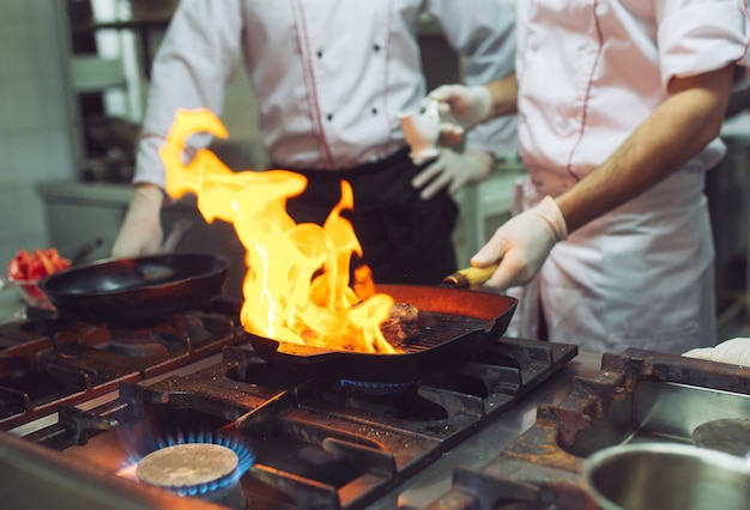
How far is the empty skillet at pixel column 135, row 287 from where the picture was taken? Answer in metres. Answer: 1.539 m.
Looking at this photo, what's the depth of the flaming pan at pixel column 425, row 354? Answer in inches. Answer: 50.0 in.
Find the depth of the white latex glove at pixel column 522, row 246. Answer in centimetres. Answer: 158.1 cm.
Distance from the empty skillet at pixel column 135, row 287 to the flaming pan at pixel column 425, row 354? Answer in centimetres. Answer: 44.5 cm.
